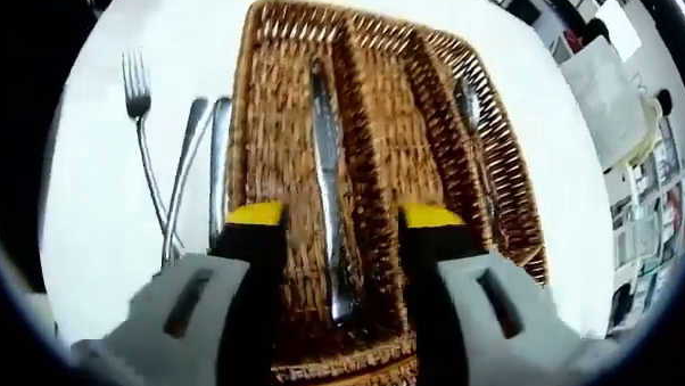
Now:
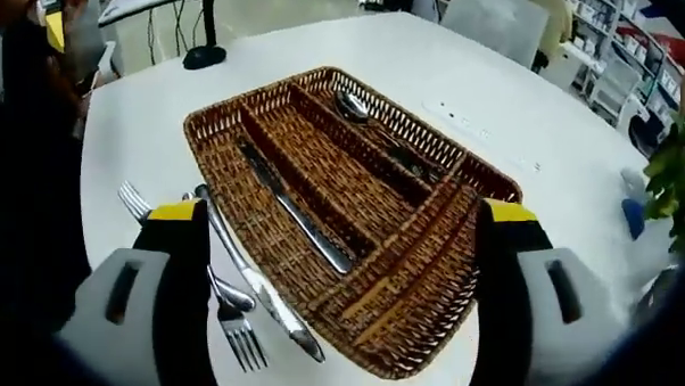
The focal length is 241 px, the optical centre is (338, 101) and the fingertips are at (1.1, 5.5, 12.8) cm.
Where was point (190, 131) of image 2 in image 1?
[255, 18]
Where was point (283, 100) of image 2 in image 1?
[395, 46]
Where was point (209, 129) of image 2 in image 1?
[284, 29]
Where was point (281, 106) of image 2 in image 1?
[388, 51]
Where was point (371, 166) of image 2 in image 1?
[449, 194]
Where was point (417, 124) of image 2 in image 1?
[521, 177]
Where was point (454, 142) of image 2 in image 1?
[539, 229]
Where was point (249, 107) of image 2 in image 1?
[353, 30]
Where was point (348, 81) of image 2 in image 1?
[479, 71]
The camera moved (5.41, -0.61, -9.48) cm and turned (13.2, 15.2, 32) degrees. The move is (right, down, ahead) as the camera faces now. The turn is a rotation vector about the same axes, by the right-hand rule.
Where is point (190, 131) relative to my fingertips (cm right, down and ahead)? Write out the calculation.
Same point in image 1: (255, 18)
Lens distortion: too large to triangulate
Depth: about 25.4 cm
Right of the camera: about -18.1 cm
Down from the camera: about 3.7 cm
From the fingertips = (right, down, depth) - fingertips = (-18.1, 3.7, 25.4) - (1.1, 5.5, 12.8) = (-19.2, -1.8, 12.6) cm
Would closing now pinch that exact spot? no
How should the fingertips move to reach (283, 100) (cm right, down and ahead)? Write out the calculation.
Same point in image 1: (395, 46)
Lens distortion: small
Corrected for the turn = (395, 46) rotated by (-13.2, -15.2, -32) degrees = (311, 97)
Disparity in x = 311 - 283 = 28 px
Pixels from centre = 311 - 338 = -27 px
Depth = (focal length * move right - pixels from centre * move ahead) / disparity = (241 * 5.41 - (-27) * (-9.48)) / 28 = (1303.81 - 255.96) / 28 = 1047.85 / 28 = 37.4 cm
Right of the camera = (x - centre x) * depth / focal length = (283 - 338) * 37.4 / 241 = -8.5 cm
Down from the camera = (y - centre y) * depth / focal length = (100 - 101) * 37.4 / 241 = -0.2 cm
From the fingertips = (right, down, depth) - fingertips = (-8.5, -0.2, 37.4) - (1.1, 5.5, 12.8) = (-9.6, -5.7, 24.6) cm
Would closing now pinch that exact spot? no
